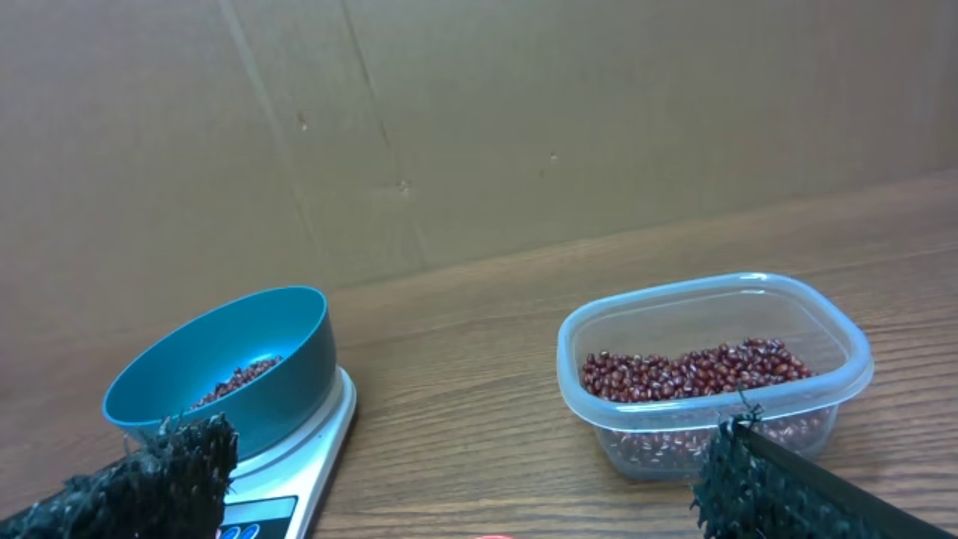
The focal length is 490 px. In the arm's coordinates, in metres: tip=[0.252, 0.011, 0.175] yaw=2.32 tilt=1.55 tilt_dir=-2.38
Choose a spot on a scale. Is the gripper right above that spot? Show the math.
Scale: at (285, 476)
Spot straight below the gripper: below the picture
Error right in the picture ≈ -0.182 m
Error up in the picture ≈ 0.170 m
Picture right, in the arm's axes = (cos(yaw), sin(yaw)) = (cos(2.32), sin(2.32)) = (-0.681, 0.732)
Picture up, in the arm's axes = (-sin(yaw), cos(yaw)) = (-0.732, -0.681)
Move = error right × picture right + error up × picture up = -0.182 × (-0.681, 0.732) + 0.170 × (-0.732, -0.681) = (0.000, -0.249) m
Goal = tip + move = (0.252, 0.011) + (0.000, -0.249) = (0.252, -0.238) m
Length of the move = √(0.000² + (-0.249)²) = 0.249 m
Lined up (within 0.02 m)? 0.249 ≥ 0.02, so no
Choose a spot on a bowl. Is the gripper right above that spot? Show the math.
Bowl: at (267, 327)
Spot straight below the gripper: below the picture
Error right in the picture ≈ -0.232 m
Error up in the picture ≈ 0.307 m
Picture right, in the arm's axes = (cos(yaw), sin(yaw)) = (cos(2.32), sin(2.32)) = (-0.681, 0.732)
Picture up, in the arm's axes = (-sin(yaw), cos(yaw)) = (-0.732, -0.681)
Move = error right × picture right + error up × picture up = -0.232 × (-0.681, 0.732) + 0.307 × (-0.732, -0.681) = (-0.067, -0.379) m
Goal = tip + move = (0.252, 0.011) + (-0.067, -0.379) = (0.185, -0.368) m
Length of the move = √((-0.067)² + (-0.379)²) = 0.385 m
Lined up (within 0.02 m)? 0.385 ≥ 0.02, so no
